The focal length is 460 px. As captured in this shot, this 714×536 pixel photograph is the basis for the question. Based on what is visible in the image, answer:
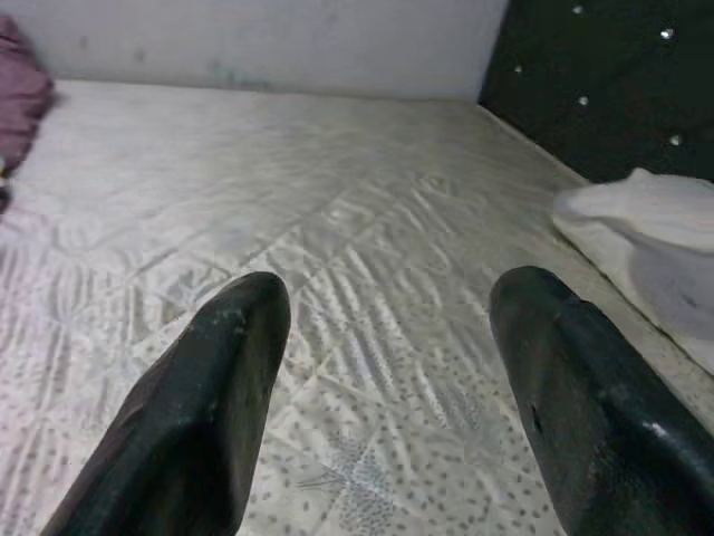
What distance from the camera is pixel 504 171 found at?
3.649 ft

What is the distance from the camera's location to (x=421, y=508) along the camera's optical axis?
42.6 centimetres

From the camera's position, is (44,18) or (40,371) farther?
(44,18)

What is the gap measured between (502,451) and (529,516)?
67 millimetres

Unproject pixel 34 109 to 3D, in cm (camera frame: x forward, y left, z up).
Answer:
(87.9, 63.6, 30.9)

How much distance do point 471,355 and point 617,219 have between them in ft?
1.318

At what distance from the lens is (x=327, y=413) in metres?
0.490

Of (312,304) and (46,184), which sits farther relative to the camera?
(46,184)

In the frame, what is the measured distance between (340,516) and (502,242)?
58.2 cm

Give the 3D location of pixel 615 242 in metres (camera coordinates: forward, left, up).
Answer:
(0.776, -0.434, 0.044)

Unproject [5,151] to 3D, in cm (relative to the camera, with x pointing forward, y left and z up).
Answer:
(75.9, 59.8, 19.7)

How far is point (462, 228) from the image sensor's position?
85.9 cm

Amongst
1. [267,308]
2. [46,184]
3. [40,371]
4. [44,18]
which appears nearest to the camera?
[267,308]

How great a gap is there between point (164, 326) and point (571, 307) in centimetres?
54.6

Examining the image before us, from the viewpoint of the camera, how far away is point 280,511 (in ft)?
1.322

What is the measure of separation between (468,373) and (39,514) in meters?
0.449

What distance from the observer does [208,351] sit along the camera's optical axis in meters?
0.067

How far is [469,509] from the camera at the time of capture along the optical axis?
43.3 cm

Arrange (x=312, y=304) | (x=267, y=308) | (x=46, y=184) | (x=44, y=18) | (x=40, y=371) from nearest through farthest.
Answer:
(x=267, y=308), (x=40, y=371), (x=312, y=304), (x=46, y=184), (x=44, y=18)

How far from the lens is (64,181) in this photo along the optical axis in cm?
74.8

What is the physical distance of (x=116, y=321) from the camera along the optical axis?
0.541 metres

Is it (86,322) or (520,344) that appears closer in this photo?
(520,344)

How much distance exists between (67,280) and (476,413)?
533mm
